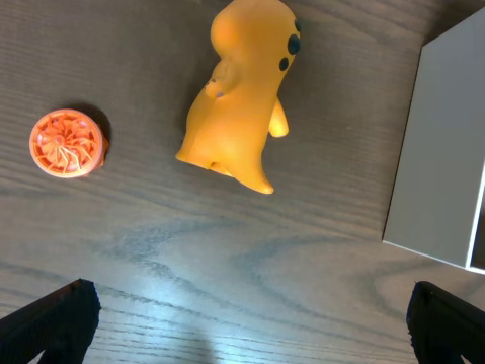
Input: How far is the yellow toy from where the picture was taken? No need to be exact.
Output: 219mm
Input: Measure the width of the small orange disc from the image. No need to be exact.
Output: 51mm
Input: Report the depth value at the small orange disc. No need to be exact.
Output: 244mm
